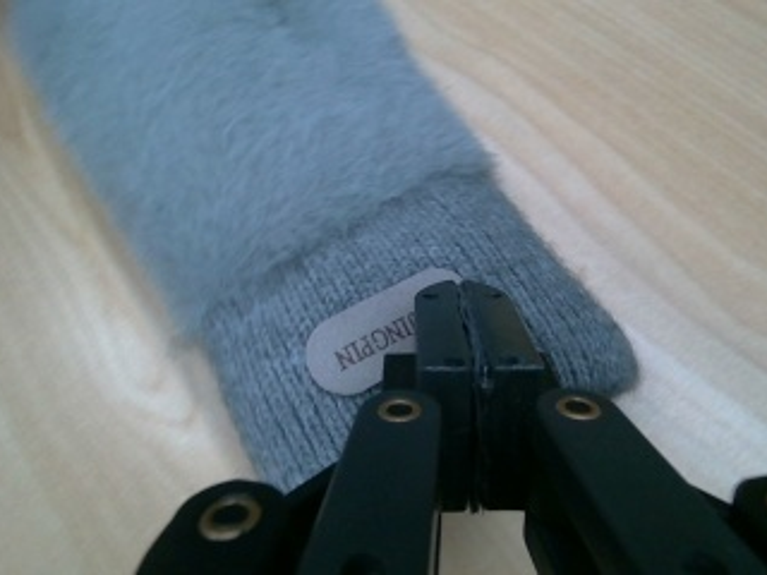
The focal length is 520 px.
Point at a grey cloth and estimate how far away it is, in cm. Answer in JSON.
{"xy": [281, 161], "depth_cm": 15.1}
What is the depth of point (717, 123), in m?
0.160
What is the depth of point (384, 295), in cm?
12.3
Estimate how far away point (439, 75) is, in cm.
17.3
